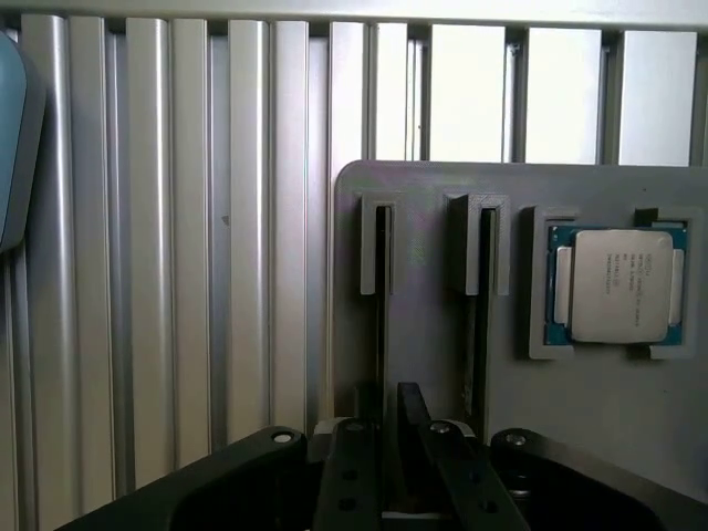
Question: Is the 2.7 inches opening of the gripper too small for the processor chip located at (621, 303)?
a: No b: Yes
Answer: a

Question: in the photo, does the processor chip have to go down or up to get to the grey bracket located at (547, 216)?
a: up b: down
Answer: a

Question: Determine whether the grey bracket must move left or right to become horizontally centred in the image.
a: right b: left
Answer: b

